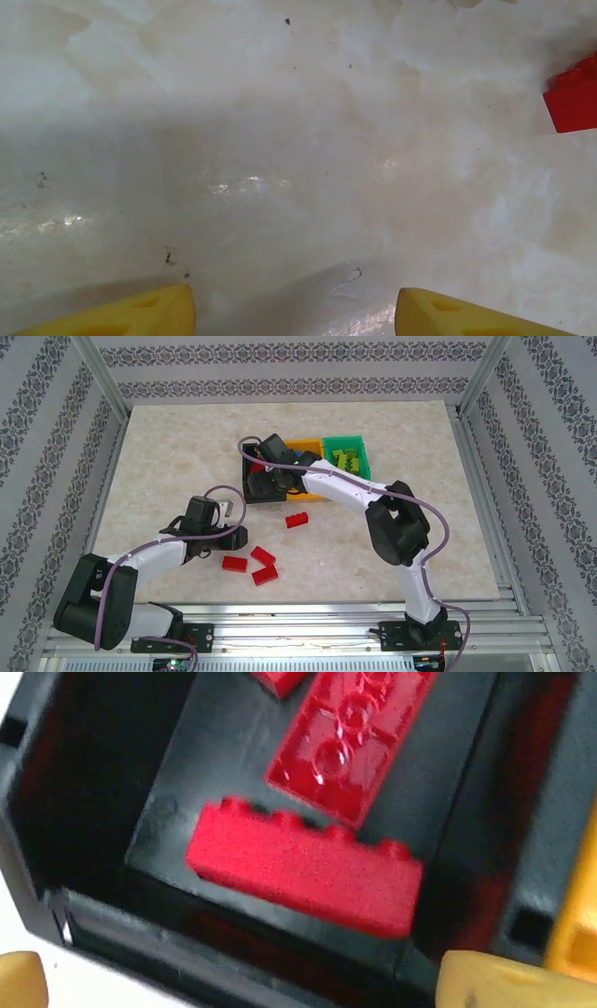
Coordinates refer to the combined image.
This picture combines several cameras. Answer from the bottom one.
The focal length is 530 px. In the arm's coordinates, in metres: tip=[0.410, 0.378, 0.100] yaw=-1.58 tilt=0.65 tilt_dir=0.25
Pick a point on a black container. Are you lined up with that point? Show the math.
Black container: pixel (67, 761)
Spot straight below the gripper: (285, 929)
Error right in the picture: about -0.048 m
Error up in the picture: about 0.047 m
Picture right, in the arm's axes = (cos(yaw), sin(yaw)) = (cos(-1.58), sin(-1.58)) = (-0.009, -1.000)
Picture up, in the arm's axes = (-sin(yaw), cos(yaw)) = (1.000, -0.009)
Move = error right * picture right + error up * picture up = -0.048 * (-0.009, -1.000) + 0.047 * (1.000, -0.009) = (0.047, 0.048) m
Goal = tip + move = (0.410, 0.378) + (0.047, 0.048) = (0.457, 0.426) m
Length of the move = sqrt(0.047^2 + 0.048^2) = 0.067 m
Lined up (within 0.02 m)? 0.067 >= 0.02, so no
